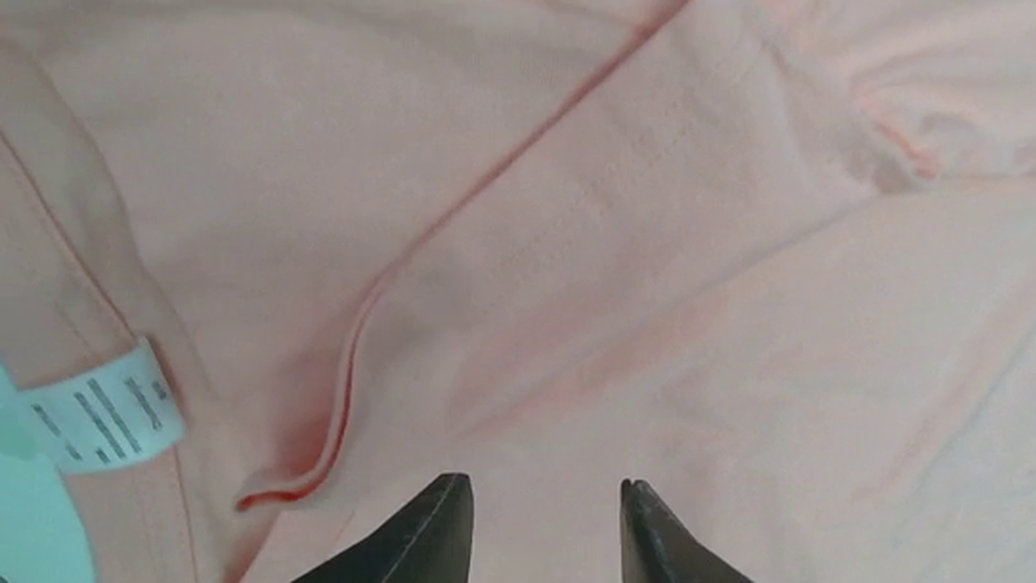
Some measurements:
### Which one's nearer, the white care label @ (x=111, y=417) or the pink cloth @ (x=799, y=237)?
white care label

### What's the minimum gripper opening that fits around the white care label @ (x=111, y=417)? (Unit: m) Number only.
0.03

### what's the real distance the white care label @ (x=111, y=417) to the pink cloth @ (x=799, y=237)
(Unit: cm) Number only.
19

